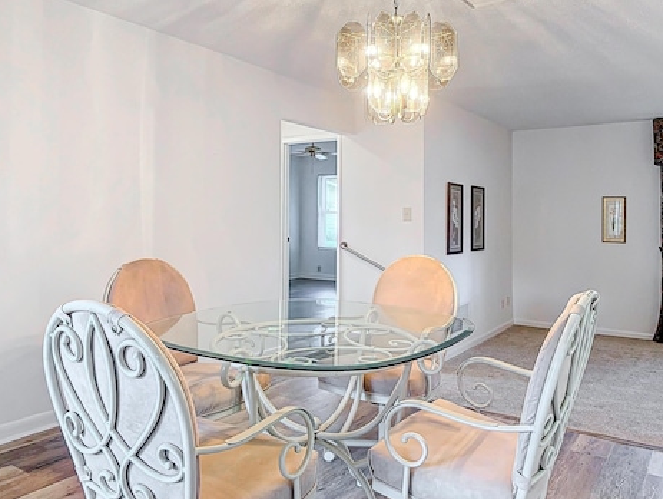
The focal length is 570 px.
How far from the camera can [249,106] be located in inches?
158

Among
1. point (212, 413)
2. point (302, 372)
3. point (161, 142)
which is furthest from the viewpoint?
point (161, 142)

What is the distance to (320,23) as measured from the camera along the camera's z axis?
3.12m

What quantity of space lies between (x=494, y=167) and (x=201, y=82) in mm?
3781

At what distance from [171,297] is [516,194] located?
512 cm

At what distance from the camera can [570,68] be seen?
4016 millimetres

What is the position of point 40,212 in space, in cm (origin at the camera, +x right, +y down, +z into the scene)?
(-147, -19, 287)

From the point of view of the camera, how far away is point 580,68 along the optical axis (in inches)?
158

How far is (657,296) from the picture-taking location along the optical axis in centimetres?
608

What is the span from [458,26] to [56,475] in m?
3.02

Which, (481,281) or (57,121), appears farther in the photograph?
(481,281)

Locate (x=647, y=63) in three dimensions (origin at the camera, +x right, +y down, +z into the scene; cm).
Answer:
(218, -128, 387)

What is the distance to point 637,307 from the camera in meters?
6.19

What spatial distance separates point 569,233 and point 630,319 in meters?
1.11

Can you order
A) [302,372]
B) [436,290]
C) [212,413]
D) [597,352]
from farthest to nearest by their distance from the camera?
[597,352], [436,290], [212,413], [302,372]

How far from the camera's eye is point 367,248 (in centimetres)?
527

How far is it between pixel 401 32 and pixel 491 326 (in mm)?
4672

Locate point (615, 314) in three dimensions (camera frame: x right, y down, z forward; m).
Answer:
(3.09, 0.70, 6.31)

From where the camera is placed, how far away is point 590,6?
2841mm

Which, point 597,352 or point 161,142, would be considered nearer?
point 161,142

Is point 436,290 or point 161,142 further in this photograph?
point 161,142

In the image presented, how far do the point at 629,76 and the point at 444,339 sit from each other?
3.24 m

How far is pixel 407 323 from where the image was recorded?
8.27 feet
